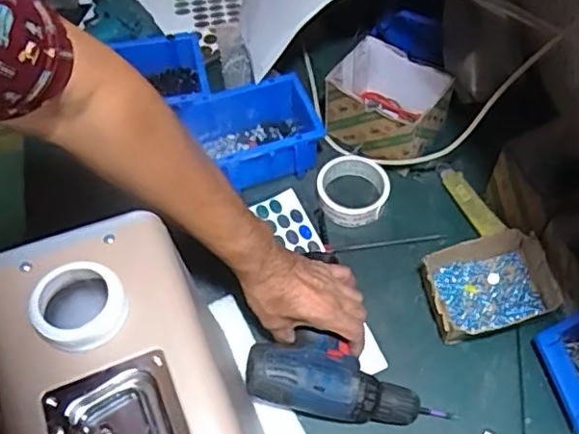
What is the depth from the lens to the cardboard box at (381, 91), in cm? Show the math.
Opposite edges: (326, 75), (439, 132)
Actual size across the line of sight ~ 16.7 cm
Apparent size = sqrt((439 - 326)**2 + (132 - 75)**2) = 127 px
Focal length ~ 610 px
Distance = focal length * actual size / apparent size = 610 * 16.7 / 127 = 80.2 cm
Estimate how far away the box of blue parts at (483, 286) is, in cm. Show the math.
Opposite edges: (429, 305), (549, 265)
Actual size across the line of sight ~ 14.6 cm
Apparent size = sqrt((549 - 429)**2 + (305 - 265)**2) = 126 px
Distance = focal length * actual size / apparent size = 610 * 14.6 / 126 = 70.7 cm
